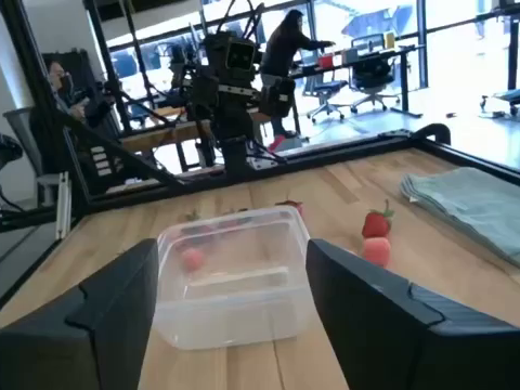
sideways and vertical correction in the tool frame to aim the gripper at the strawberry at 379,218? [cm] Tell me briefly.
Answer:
Move 20 cm to the right and 12 cm down.
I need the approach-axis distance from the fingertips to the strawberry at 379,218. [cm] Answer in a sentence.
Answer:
Along the gripper's pointing direction, the strawberry at 379,218 lies ahead of the fingertips by 30 cm.
